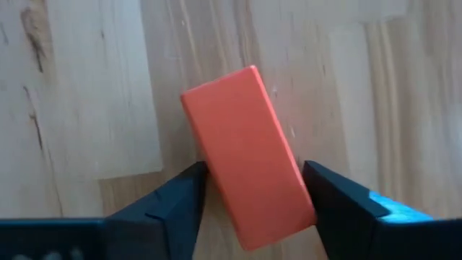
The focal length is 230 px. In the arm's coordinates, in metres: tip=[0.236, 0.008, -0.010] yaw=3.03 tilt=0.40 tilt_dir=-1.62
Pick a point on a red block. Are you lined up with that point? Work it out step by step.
Red block: at (247, 155)
Going straight down, the gripper lands at: (257, 170)
Offset right in the image ≈ -0.005 m
Offset up in the image ≈ 0.008 m
Image right, in the arm's axes = (cos(yaw), sin(yaw)) = (cos(3.03), sin(3.03)) = (-0.994, 0.111)
Image up, in the arm's axes = (-sin(yaw), cos(yaw)) = (-0.111, -0.994)
Move = offset right * image right + offset up * image up = -0.005 * (-0.994, 0.111) + 0.008 * (-0.111, -0.994) = (0.004, -0.009) m
Goal = tip + move = (0.236, 0.008) + (0.004, -0.009) = (0.240, -0.001) m
Length of the move = sqrt(0.004^2 + (-0.009)^2) = 0.010 m
Lined up (within 0.02 m)? 0.010 < 0.02, so yes
